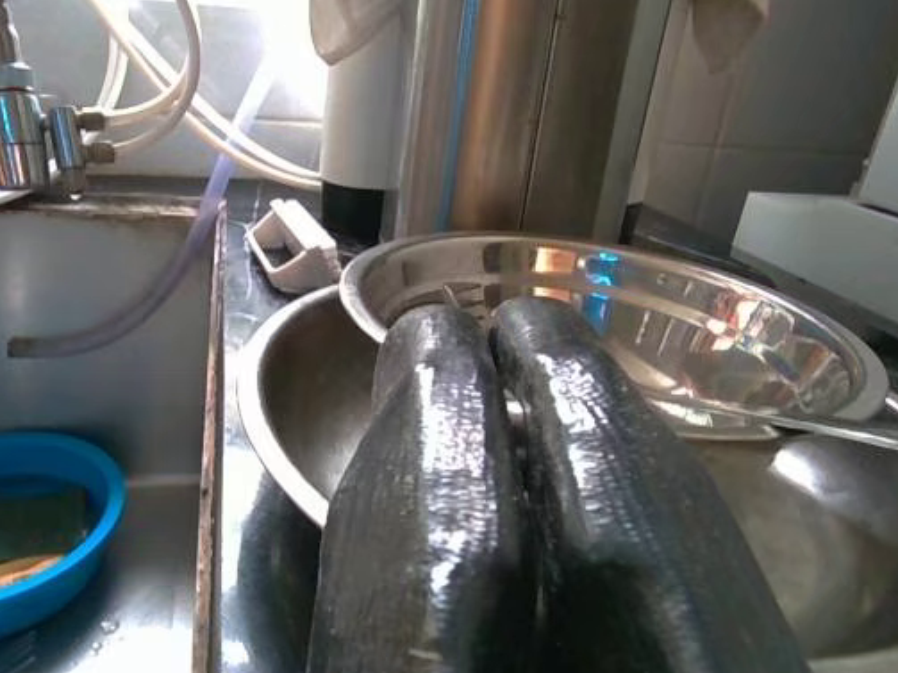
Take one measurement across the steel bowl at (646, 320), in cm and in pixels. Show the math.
Actual size ≈ 14.3 cm
Endpoints: (348, 267), (881, 362)
Size in the image = √((881 - 348)² + (362 - 267)²) = 541 px
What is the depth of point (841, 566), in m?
0.17
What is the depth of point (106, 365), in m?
0.50
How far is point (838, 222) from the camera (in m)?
0.43
